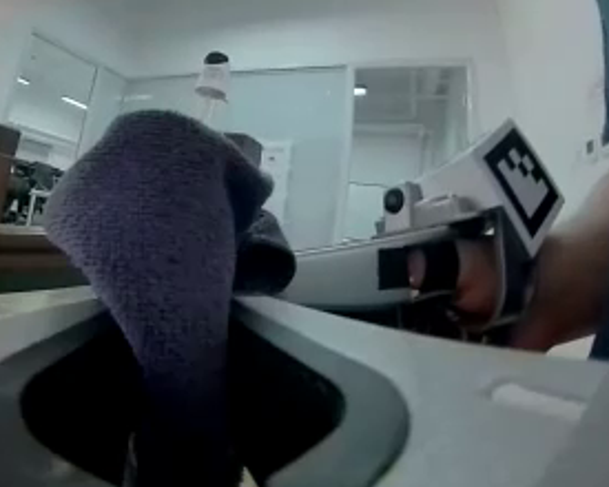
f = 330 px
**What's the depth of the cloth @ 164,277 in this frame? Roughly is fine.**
8 cm from the camera.

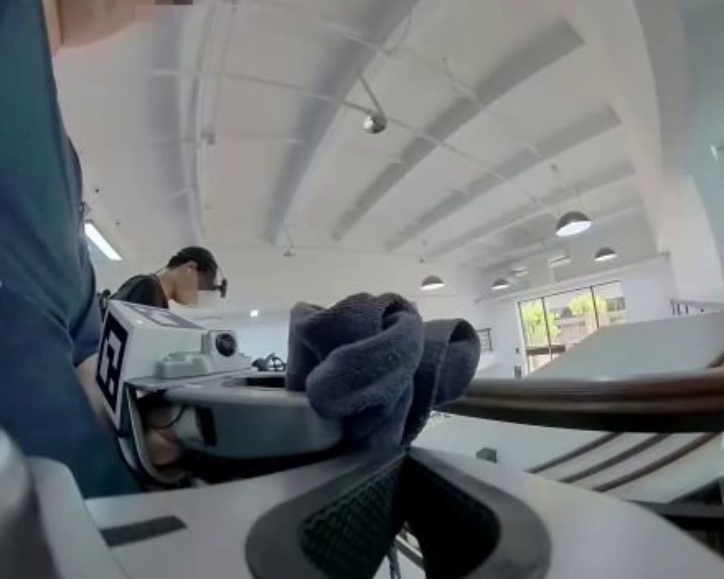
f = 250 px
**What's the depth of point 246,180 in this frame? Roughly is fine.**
359 cm from the camera.

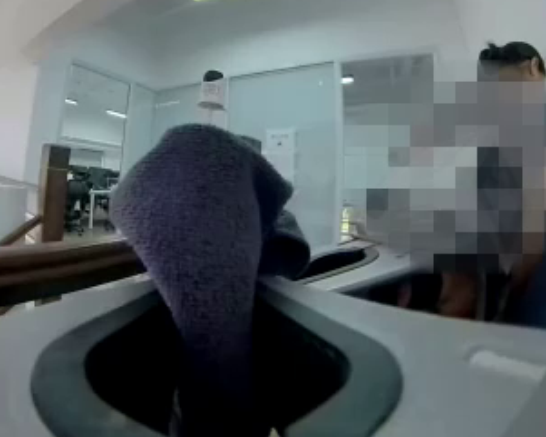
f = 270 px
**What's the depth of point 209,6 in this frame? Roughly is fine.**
273 cm from the camera.

